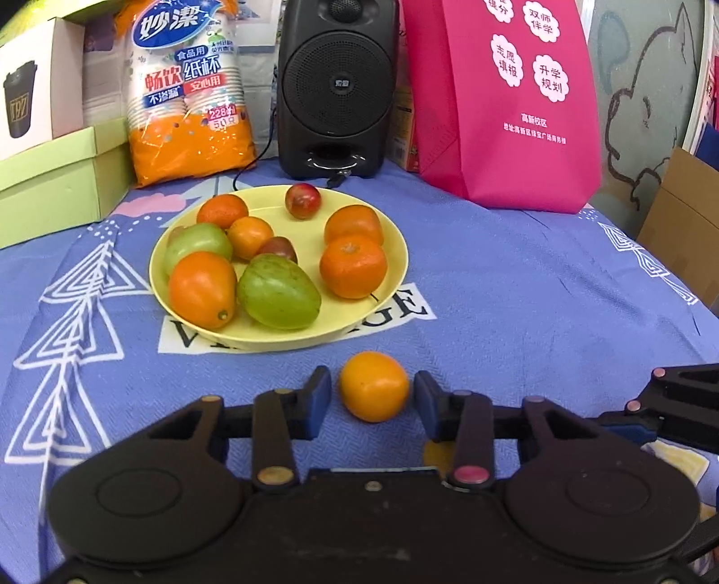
- How far is pixel (286, 264) from where the picture was taken, in metres? Roughly is fine.
= 0.18
- What's the camera's distance to the yellow plate @ (396, 269), in metres? Roughly is fine.
= 0.22
- If you measured from the camera, would the loose orange @ (374, 386) or the blue tablecloth @ (516, 287) be closer?
= loose orange
- What's the distance to the black speaker @ (337, 85) from the camera position, in metres? Roughly is fine.
= 0.29
- Check: pixel (237, 458) nearer than 0.067 m to camera?
= no
